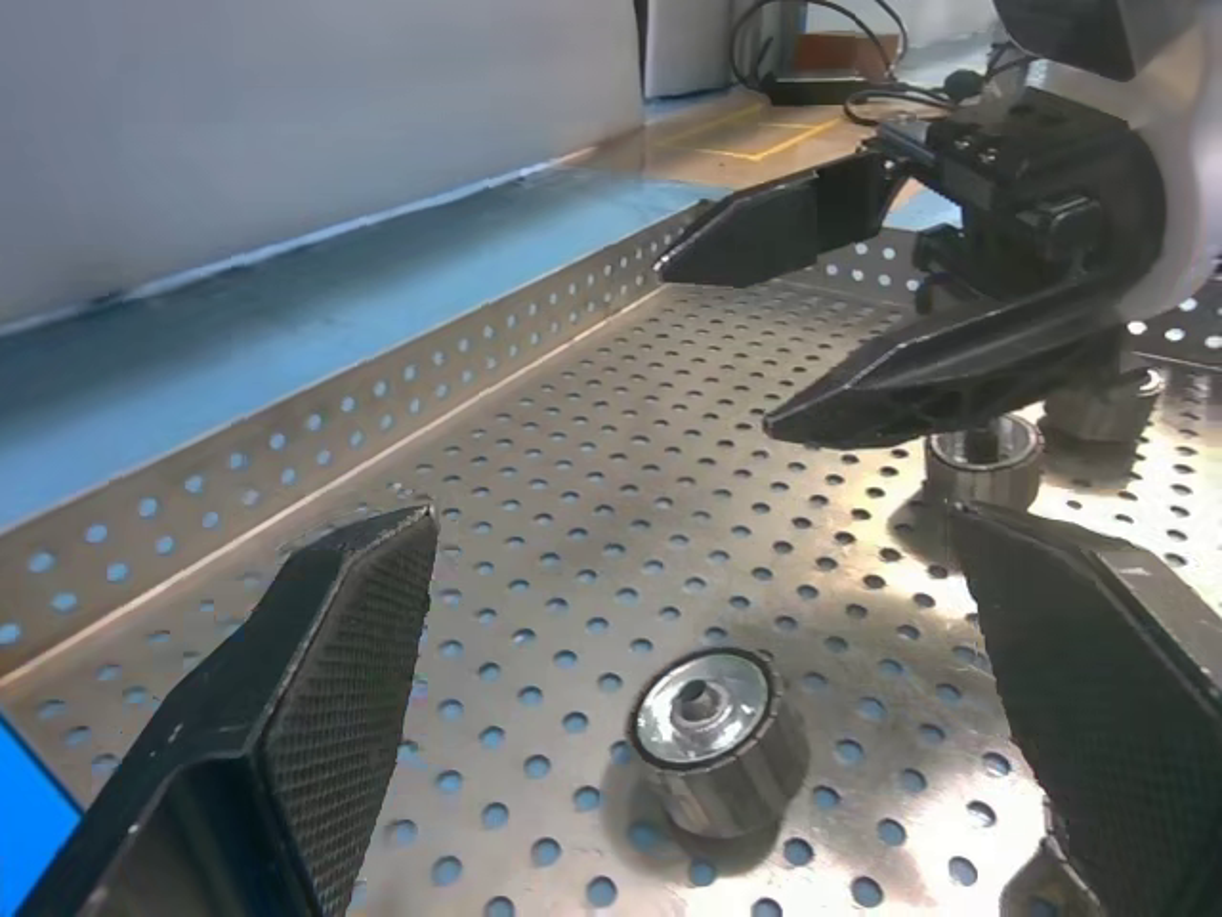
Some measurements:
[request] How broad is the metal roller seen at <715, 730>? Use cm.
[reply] 3.4 cm
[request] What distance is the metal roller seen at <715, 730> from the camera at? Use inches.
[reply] 6.1 in
